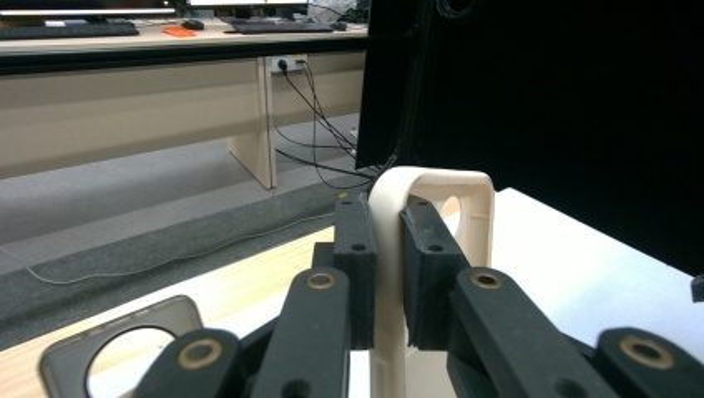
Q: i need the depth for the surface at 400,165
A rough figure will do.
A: 1.6m
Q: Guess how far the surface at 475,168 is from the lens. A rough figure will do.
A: 1.3m
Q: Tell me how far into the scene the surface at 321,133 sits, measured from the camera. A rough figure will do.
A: 2.0m
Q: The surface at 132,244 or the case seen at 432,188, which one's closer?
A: The case seen at 432,188
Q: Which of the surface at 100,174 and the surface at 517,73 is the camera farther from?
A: The surface at 100,174
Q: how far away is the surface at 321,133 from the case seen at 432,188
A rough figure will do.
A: 2.0m
